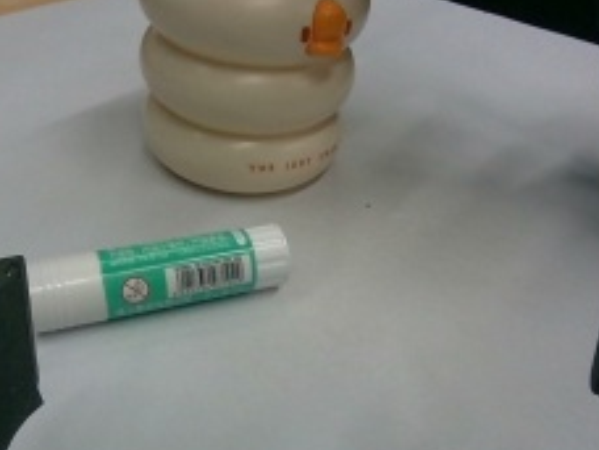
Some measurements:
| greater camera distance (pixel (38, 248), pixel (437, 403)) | Pixel (38, 248) |
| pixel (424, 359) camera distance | 21.6 centimetres |
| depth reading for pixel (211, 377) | 19.4 centimetres |
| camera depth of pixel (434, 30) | 51.2 centimetres |
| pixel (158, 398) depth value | 18.4 centimetres |
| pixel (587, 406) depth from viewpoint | 21.0 centimetres |
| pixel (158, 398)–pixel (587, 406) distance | 15.4 centimetres |
